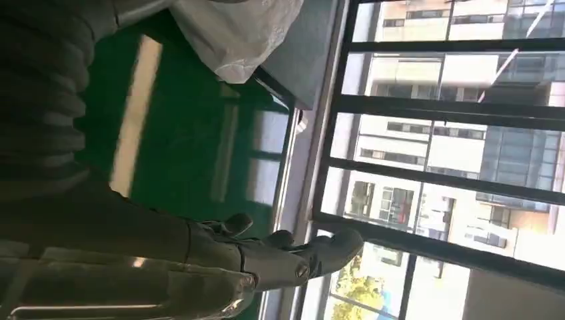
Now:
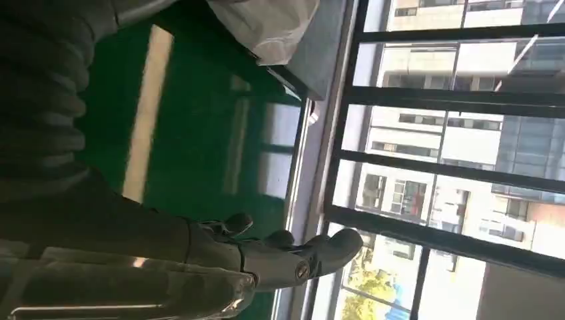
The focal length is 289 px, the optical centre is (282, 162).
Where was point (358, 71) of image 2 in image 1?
[347, 79]
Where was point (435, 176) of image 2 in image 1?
[422, 183]
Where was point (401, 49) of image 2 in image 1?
[389, 59]
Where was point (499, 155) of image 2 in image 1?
[483, 163]
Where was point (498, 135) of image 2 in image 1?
[482, 144]
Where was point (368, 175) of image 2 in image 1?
[357, 182]
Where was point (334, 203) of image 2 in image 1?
[322, 210]
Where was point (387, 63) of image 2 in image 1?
[375, 72]
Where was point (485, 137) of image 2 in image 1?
[469, 145]
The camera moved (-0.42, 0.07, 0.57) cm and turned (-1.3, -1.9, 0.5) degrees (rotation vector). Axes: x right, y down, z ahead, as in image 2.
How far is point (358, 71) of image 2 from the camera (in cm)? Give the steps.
Same point in image 1: (347, 79)
Lens distortion: small
With the camera's turn undone = (347, 79) rotated by (1.3, 1.9, -0.5) degrees = (357, 71)
Shift in x = 357 − 358 = -1 px, too small to triangulate
Depth ≈ 179.2 cm
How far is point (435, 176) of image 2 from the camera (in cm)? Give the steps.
Same point in image 1: (422, 183)
Lens distortion: small
With the camera's turn undone = (422, 183) rotated by (1.3, 1.9, -0.5) degrees = (434, 175)
Shift in x = 434 − 435 = -1 px, too small to triangulate
Depth ≈ 158.5 cm
